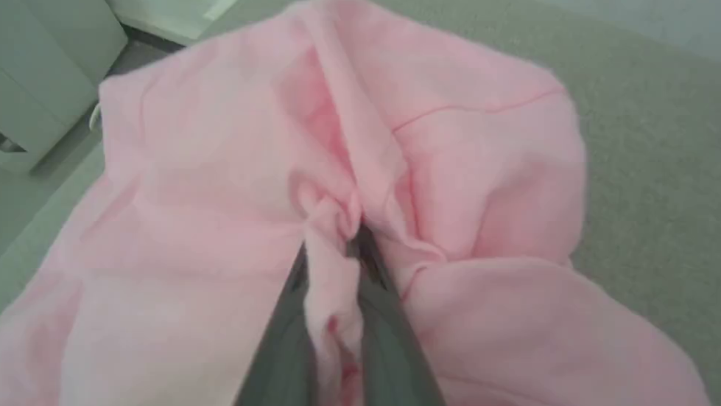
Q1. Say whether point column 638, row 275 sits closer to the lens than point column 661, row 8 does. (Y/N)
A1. Y

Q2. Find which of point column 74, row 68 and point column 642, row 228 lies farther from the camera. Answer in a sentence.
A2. Between point column 74, row 68 and point column 642, row 228, the greater distance from the camera belongs to point column 74, row 68.

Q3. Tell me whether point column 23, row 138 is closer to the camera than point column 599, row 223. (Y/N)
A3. N

